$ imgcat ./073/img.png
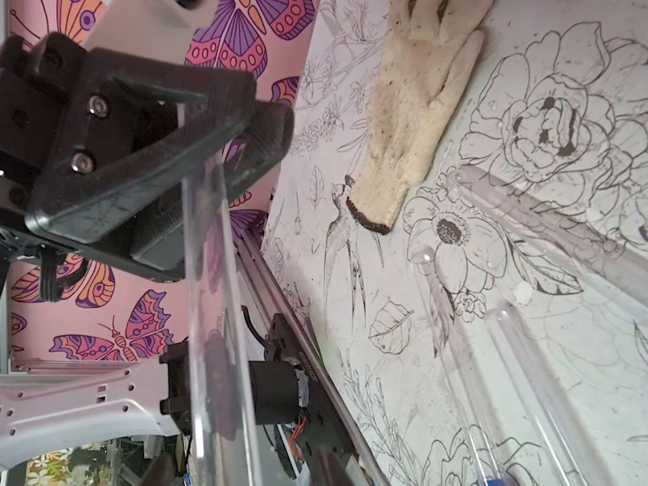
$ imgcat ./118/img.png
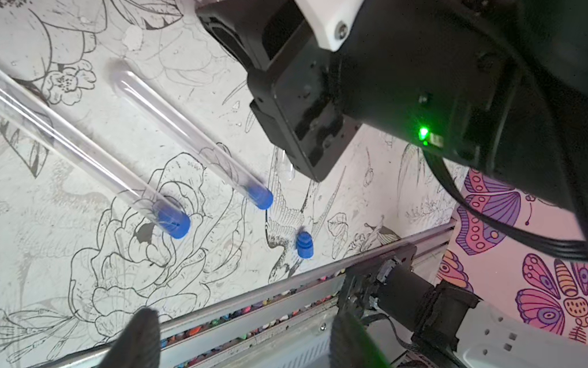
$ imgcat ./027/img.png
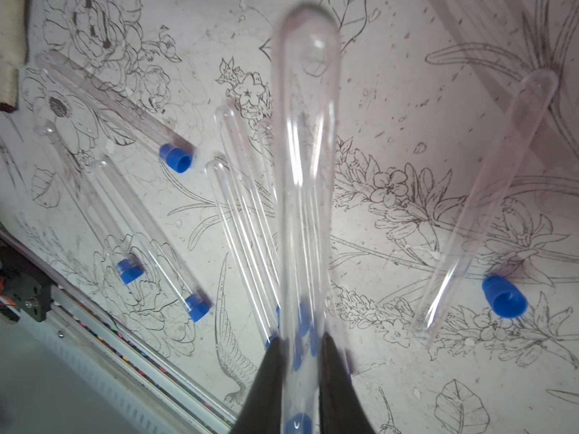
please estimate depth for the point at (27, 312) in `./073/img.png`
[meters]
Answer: 0.617 metres
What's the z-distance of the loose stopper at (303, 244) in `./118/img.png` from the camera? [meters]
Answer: 0.381 metres
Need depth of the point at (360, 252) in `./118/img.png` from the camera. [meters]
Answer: 0.525 metres
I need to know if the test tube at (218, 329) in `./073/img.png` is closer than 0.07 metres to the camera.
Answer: No
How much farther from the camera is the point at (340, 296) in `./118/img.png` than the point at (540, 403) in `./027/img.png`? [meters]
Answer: 0.371 metres
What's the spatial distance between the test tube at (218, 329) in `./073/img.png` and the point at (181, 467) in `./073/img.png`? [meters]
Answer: 1.021 metres
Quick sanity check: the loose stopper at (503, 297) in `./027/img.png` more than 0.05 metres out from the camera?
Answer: Yes
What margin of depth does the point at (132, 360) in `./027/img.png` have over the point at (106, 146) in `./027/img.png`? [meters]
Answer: 0.076 metres
